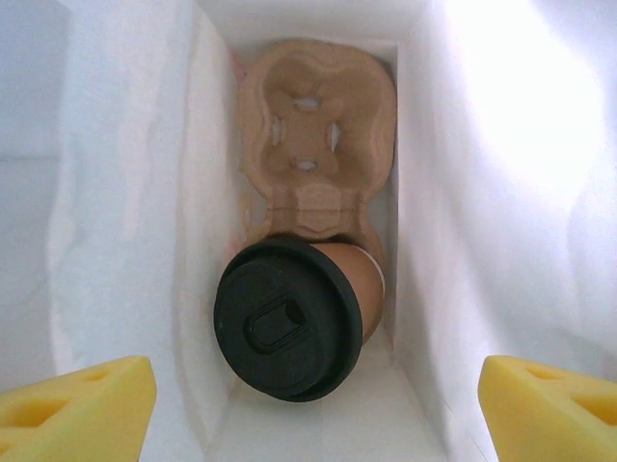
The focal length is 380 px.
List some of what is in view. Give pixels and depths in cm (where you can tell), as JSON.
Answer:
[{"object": "pulp cup carrier", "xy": [312, 144], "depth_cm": 27.6}, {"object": "takeout coffee", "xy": [289, 321], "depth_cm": 18.7}, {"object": "paper bag", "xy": [125, 192]}]

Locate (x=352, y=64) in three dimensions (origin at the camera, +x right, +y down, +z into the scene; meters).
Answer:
(0.028, -0.111, 0.244)

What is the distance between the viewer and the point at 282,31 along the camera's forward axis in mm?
215

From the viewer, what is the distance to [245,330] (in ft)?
0.640

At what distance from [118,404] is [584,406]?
0.301 feet

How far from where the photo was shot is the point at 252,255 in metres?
0.202

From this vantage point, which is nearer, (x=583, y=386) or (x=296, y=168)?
(x=583, y=386)

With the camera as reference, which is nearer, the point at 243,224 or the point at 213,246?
the point at 213,246

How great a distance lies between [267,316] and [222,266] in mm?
48

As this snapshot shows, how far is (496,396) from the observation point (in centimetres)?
8.5

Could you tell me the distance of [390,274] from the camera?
269 millimetres

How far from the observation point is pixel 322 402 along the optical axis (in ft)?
0.688

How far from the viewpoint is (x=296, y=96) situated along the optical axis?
267 mm

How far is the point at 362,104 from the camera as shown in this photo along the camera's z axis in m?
0.264

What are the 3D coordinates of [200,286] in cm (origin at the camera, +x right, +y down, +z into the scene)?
(-5.6, 2.6, 19.2)

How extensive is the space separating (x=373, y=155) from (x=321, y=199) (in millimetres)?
45

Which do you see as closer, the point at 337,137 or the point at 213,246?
the point at 213,246
